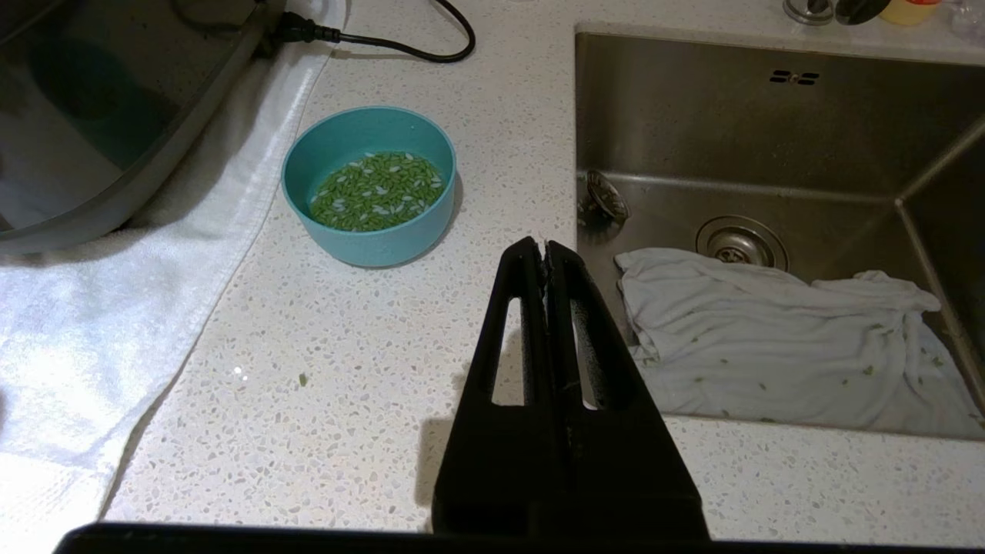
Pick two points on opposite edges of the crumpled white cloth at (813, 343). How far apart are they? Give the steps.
Real span ~ 36.6 cm
Edge pixels: (631, 328), (950, 355)
Apparent span = sqrt((950 - 631)**2 + (355 - 328)**2) = 320 px
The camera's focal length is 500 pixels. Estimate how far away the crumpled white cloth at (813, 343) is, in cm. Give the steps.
Distance from the camera = focal length * real span / apparent span = 500 * 36.6 / 320 = 57.2 cm
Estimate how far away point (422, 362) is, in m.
0.317
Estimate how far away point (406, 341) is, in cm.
32.4
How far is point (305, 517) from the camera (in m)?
0.271
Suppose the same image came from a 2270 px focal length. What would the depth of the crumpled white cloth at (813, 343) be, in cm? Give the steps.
Distance from the camera = focal length * real span / apparent span = 2270 * 36.6 / 320 = 259.6 cm
